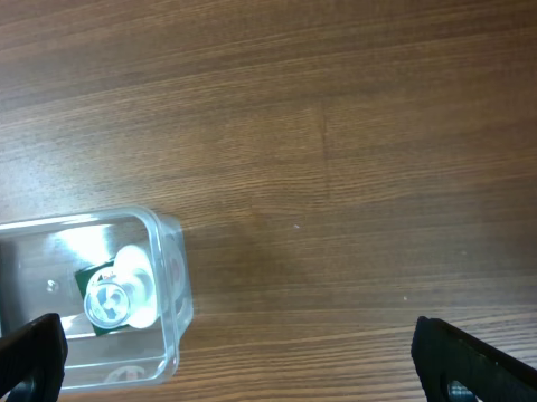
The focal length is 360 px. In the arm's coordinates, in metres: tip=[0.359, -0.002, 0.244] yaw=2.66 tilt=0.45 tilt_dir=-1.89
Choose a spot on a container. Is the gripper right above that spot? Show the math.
Container: pixel (48, 247)
Spot straight below the gripper: (270, 240)
Error right in the image ≈ -0.231 m
Error up in the image ≈ -0.010 m
Image right, in the arm's axes = (cos(yaw), sin(yaw)) = (cos(2.66), sin(2.66)) = (-0.886, 0.463)
Image up, in the arm's axes = (-sin(yaw), cos(yaw)) = (-0.463, -0.886)
Move = error right * image right + error up * image up = -0.231 * (-0.886, 0.463) + (-0.010) * (-0.463, -0.886) = (0.209, -0.098) m
New position = tip + move = (0.359, -0.002) + (0.209, -0.098) = (0.568, -0.100) m
Distance to move = sqrt(0.209^2 + (-0.098)^2) = 0.231 m
Lined up (within 0.02 m)? 0.231 >= 0.02, so no
